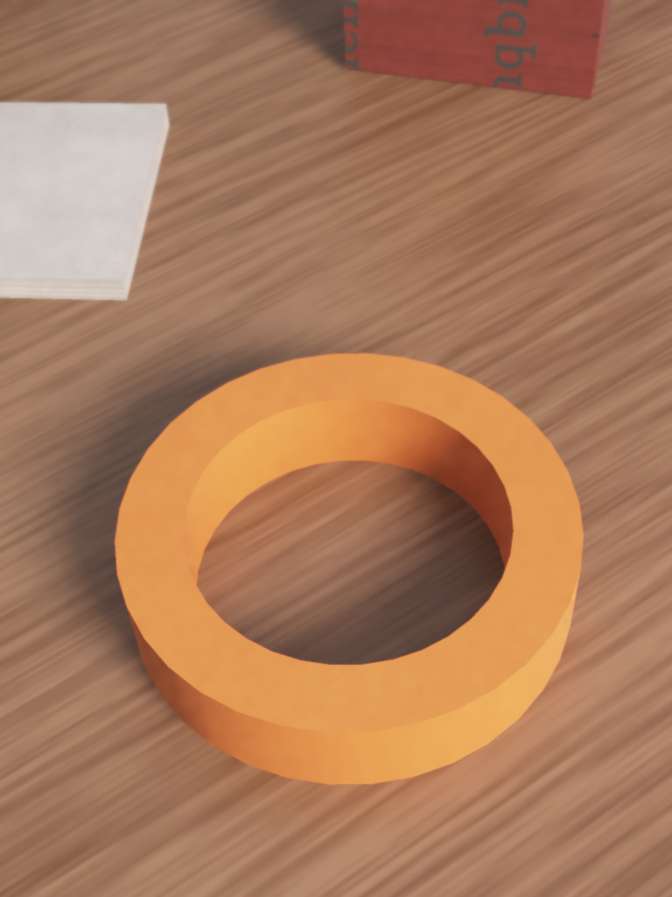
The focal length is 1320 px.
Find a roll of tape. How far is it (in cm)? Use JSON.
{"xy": [371, 701], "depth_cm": 27.4}
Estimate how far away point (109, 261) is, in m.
0.387
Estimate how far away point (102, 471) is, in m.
0.347
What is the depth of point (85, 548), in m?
0.331
